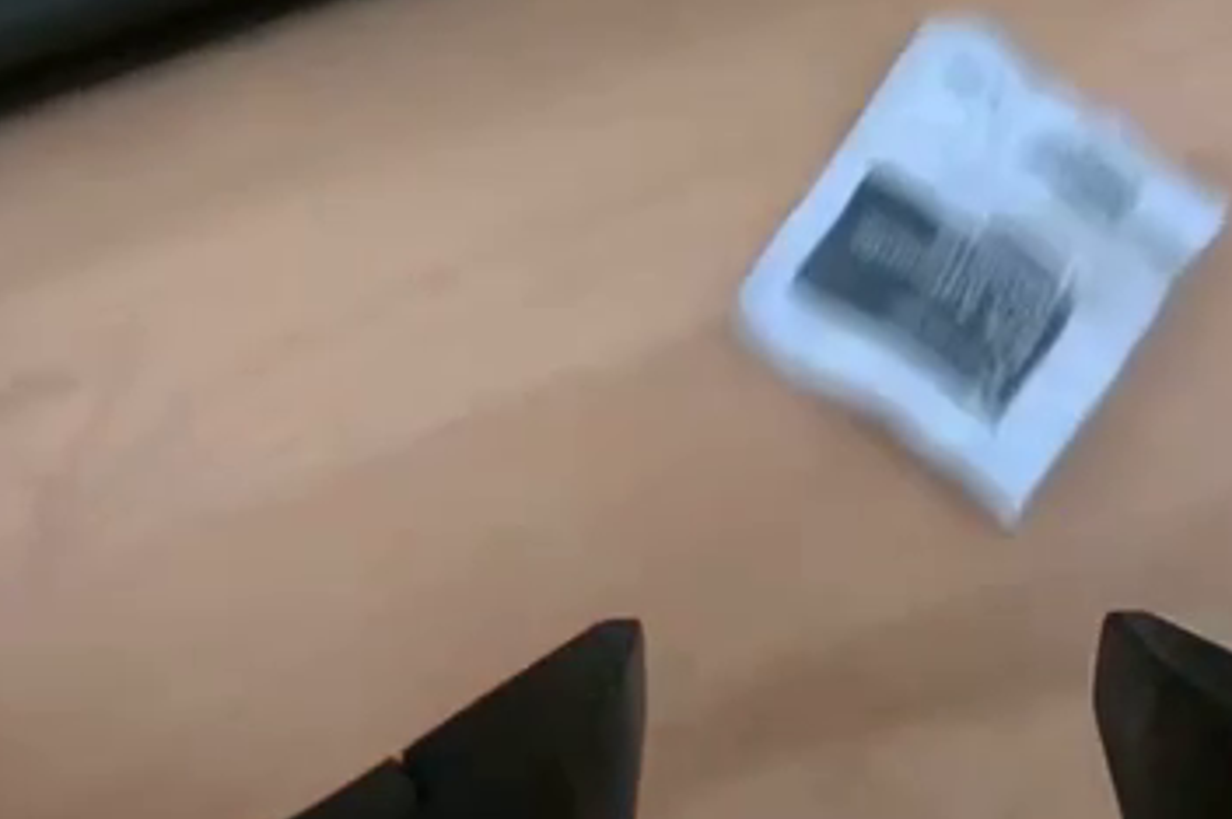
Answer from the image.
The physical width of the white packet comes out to 0.050 metres.
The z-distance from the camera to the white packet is 0.160 metres.
